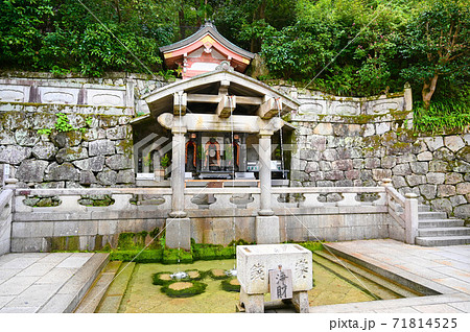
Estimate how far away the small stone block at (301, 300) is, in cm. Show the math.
Opposite edges: (300, 291), (300, 313)
Real size: about 32.7 cm
Size in pixels = 313 - 291 = 22 px
Focal length: about 260 px
Distance = focal length * real size / size in pixels = 260 * 32.7 / 22 = 386.5 cm
